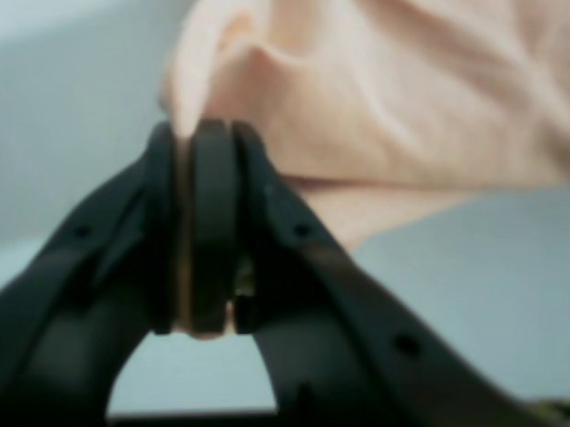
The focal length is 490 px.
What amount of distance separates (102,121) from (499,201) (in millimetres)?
163

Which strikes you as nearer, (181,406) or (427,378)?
(427,378)

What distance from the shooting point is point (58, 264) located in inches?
2.85

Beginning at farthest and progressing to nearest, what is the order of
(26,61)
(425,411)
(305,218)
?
(26,61), (305,218), (425,411)

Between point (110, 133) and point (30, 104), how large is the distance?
1.47 inches

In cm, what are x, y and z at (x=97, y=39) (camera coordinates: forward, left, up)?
(18.6, 7.5, 7.0)

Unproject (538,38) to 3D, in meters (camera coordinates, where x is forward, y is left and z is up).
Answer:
(0.170, -0.080, 0.057)

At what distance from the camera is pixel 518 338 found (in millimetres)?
226

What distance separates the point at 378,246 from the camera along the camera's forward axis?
217 mm

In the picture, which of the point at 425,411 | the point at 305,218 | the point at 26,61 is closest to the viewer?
the point at 425,411

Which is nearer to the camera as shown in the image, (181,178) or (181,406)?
(181,178)

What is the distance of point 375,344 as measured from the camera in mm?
66

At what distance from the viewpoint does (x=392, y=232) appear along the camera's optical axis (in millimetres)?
216

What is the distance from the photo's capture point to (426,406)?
2.31 inches

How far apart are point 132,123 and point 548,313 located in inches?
7.35

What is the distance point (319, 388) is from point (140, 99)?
14.9 centimetres

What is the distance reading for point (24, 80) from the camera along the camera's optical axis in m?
0.190

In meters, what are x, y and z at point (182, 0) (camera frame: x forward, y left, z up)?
(0.182, 0.039, 0.083)

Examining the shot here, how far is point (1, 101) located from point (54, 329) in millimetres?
169

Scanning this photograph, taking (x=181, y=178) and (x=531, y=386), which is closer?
(x=181, y=178)

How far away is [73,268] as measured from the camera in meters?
0.072

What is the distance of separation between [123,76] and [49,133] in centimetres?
4.2

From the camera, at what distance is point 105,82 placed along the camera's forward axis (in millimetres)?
190
